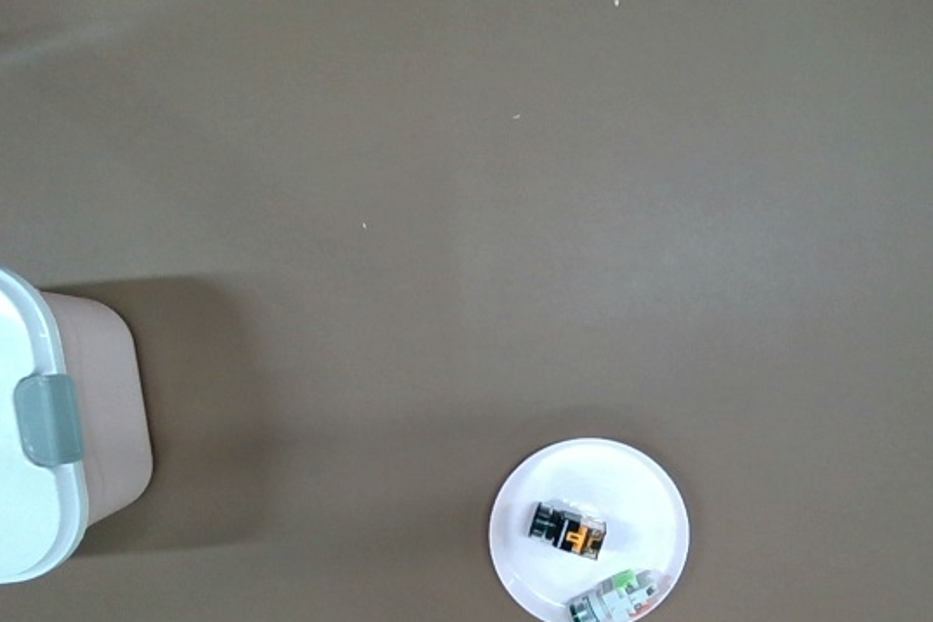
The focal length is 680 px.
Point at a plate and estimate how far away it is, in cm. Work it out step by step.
Position in the image: (603, 478)
Edges: (490, 535), (688, 535)
Span in pixels = 688 - 490 = 198 px
True span ≈ 18.4 cm
Depth = focal length · true span / span in pixels = 680 · 18.4 / 198 = 63.2 cm
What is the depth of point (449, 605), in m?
0.651
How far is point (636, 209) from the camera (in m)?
0.598
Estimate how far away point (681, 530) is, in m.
0.623
